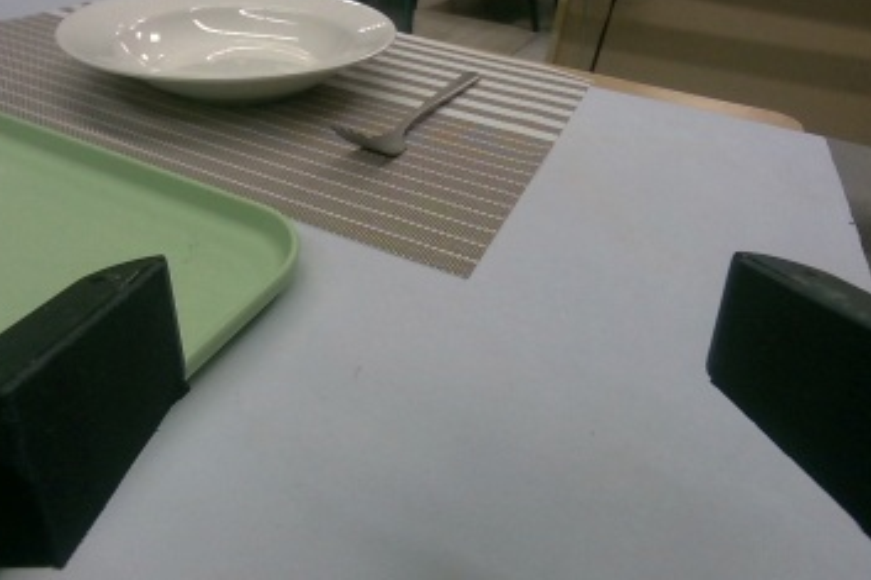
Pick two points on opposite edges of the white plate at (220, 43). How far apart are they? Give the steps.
Physical span ~ 19.5 cm
Edge pixels: (57, 44), (391, 44)
Apparent span = 391 - 57 = 334 px
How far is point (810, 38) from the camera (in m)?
1.24
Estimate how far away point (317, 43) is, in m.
0.40
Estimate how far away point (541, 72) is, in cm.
43.3
